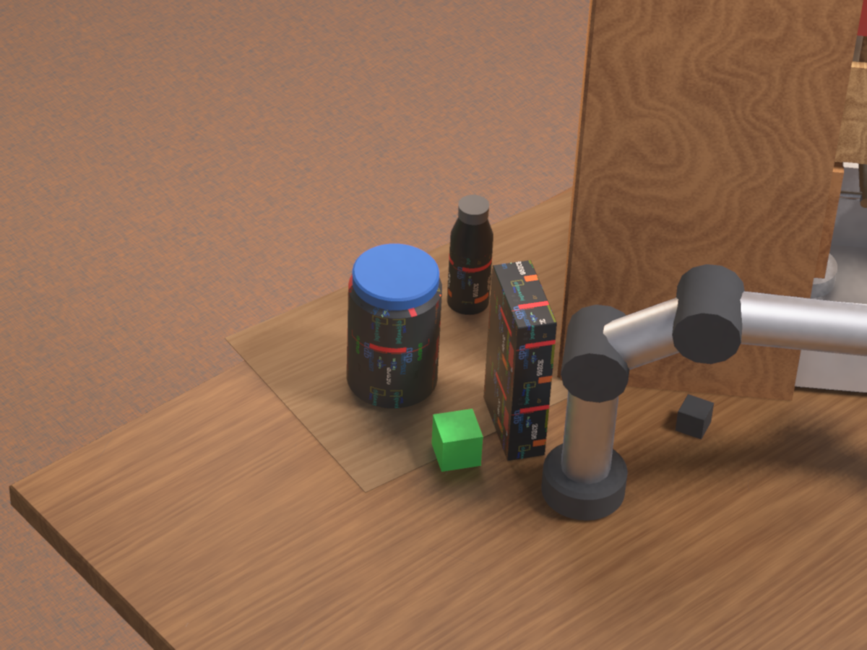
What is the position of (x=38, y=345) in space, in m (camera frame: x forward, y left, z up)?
(3.801, 0.563, -0.029)

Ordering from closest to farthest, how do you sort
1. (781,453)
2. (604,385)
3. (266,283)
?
(604,385), (781,453), (266,283)

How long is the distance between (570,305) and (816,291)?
294mm

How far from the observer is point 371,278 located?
2465mm

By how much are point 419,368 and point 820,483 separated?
39.0cm

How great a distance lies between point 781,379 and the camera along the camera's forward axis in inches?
100.49

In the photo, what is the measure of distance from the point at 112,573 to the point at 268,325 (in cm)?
35.4

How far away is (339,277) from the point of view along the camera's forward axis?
3.933 meters

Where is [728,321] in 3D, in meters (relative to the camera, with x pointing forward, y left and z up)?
(2.262, -0.251, 0.003)

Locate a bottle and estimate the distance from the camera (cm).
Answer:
(470, 257), 259.3 cm

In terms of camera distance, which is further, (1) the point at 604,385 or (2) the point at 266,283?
(2) the point at 266,283

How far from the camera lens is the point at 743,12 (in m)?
2.271

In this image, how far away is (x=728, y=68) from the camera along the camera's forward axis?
2312 millimetres

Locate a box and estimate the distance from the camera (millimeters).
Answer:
(519, 360), 2408 millimeters

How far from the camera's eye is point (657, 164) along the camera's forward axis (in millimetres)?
2390

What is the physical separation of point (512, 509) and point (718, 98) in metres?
0.425

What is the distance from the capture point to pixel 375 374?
250.7cm

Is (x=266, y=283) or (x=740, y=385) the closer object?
(x=740, y=385)

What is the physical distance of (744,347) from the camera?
2.529 meters
